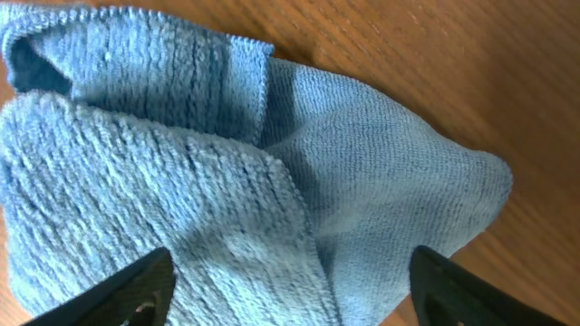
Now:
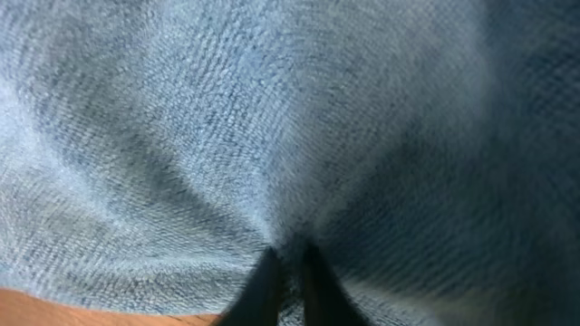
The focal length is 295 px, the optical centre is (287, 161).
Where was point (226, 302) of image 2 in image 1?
out of view
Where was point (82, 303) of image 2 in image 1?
out of view
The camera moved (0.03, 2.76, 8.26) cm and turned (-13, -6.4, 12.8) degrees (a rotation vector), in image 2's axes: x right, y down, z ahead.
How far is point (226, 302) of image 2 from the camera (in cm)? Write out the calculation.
Same point in image 1: out of view, so can't triangulate
Depth by eye ≈ 10.0 cm
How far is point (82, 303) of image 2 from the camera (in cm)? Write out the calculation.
Same point in image 1: out of view, so can't triangulate
Depth by eye ≈ 10.1 cm
